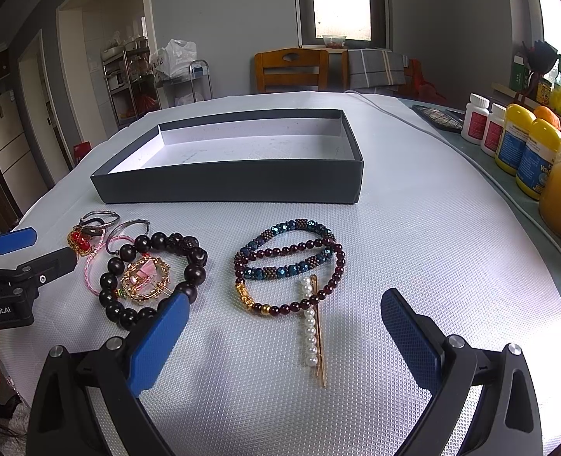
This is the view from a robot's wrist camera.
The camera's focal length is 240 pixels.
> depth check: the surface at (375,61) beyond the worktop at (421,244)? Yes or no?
yes
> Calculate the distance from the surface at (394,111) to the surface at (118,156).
52.0 centimeters
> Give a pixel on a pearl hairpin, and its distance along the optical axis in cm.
(310,322), 11.9 centimeters
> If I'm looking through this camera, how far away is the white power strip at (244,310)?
I can't spot any white power strip.
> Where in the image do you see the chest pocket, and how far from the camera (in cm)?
I don't see the chest pocket anywhere in the frame.
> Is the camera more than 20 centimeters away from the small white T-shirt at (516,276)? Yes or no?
I can't tell, because I don't see any small white T-shirt.
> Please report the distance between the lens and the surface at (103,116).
178.3 centimeters
